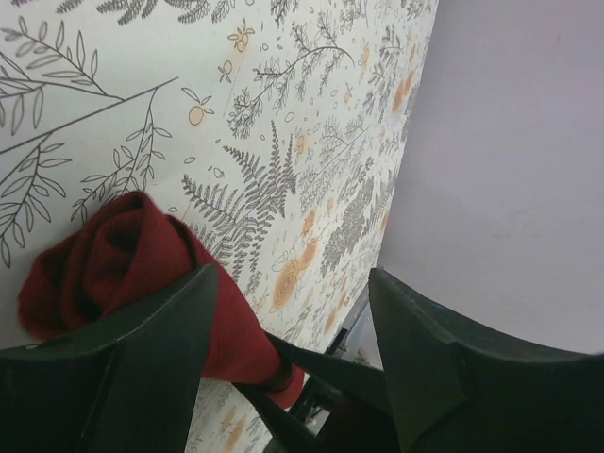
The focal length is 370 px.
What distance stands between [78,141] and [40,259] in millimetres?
39

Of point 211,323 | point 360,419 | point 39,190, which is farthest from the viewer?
point 360,419

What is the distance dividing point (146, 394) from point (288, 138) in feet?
0.596

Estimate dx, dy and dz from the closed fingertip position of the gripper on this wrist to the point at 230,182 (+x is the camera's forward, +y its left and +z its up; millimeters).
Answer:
(44, 32, 43)

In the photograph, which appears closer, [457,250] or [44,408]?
[44,408]

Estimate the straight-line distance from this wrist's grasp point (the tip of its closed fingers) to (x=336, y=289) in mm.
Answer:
345

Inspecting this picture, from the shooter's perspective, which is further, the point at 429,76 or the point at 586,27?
the point at 429,76

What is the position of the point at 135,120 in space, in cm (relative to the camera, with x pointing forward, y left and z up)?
(13.0, 5.6, 3.9)

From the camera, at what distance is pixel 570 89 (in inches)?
19.17

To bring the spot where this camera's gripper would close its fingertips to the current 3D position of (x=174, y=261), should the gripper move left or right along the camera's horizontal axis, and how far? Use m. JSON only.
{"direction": "left", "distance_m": 0.042}

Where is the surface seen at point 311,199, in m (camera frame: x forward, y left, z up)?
(0.304, -0.014, 0.025)

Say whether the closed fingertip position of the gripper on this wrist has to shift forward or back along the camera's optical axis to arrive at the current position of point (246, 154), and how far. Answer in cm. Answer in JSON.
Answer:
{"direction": "forward", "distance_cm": 4.9}

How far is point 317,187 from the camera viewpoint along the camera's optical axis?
1.004 ft

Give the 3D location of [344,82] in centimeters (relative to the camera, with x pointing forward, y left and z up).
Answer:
(28.7, -3.9, 11.5)

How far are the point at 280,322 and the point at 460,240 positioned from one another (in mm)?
448

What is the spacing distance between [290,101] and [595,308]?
0.646m

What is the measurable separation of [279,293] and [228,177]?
0.470 ft

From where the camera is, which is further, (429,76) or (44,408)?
(429,76)

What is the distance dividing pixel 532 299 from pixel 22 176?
0.739 metres

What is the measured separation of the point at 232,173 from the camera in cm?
19.3

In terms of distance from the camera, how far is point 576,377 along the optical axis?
0.043 metres

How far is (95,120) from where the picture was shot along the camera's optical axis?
117mm

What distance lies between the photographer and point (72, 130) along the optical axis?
0.111 meters

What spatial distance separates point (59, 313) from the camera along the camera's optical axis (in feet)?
0.400

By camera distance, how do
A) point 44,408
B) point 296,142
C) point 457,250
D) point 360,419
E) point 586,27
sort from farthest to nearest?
point 457,250 → point 586,27 → point 296,142 → point 360,419 → point 44,408

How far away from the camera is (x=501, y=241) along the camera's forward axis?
0.619 m

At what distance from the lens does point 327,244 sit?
385mm
